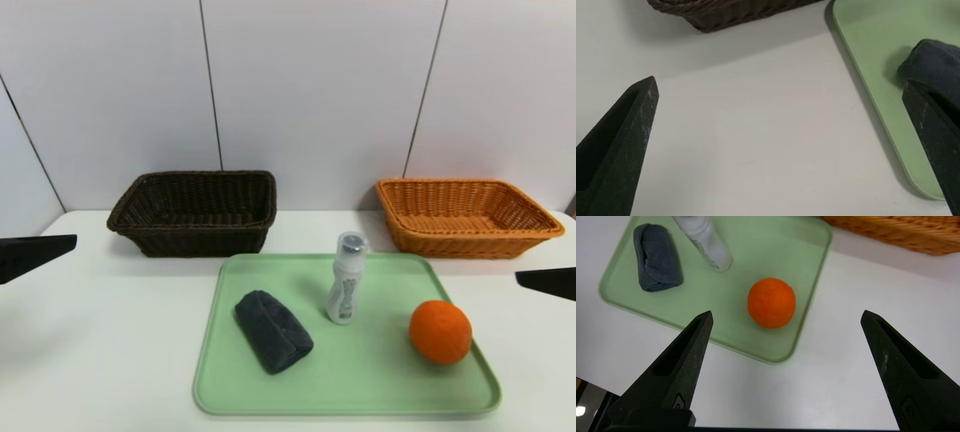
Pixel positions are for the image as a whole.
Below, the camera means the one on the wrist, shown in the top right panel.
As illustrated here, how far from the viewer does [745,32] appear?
1.387 feet

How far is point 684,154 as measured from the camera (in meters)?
0.365

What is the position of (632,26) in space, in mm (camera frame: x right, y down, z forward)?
(-183, -110, 434)

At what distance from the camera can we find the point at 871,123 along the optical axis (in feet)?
1.211

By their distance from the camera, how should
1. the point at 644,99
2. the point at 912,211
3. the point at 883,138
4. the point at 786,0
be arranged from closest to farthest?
the point at 644,99 → the point at 912,211 → the point at 883,138 → the point at 786,0

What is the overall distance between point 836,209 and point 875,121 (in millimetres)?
106

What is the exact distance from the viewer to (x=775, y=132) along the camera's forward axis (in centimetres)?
37.0

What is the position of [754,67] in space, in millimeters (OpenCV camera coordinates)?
(-17, -49, 402)

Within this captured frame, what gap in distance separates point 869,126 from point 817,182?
86 millimetres

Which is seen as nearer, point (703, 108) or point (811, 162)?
point (811, 162)

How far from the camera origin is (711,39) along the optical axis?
42.1 cm

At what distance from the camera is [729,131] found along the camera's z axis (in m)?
0.373

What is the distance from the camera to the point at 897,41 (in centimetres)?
40.5

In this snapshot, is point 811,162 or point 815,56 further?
point 815,56

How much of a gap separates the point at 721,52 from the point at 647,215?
206 millimetres

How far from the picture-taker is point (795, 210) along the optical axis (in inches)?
13.30

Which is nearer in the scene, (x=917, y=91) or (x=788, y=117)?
(x=917, y=91)

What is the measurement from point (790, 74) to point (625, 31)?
22.9 cm

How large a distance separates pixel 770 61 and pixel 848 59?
9.3 cm

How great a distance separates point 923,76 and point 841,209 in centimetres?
16.1

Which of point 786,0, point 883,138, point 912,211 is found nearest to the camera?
point 912,211

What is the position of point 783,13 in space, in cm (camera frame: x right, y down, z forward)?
(2.0, -12.3, 43.1)

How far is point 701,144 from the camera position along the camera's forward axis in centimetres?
36.8
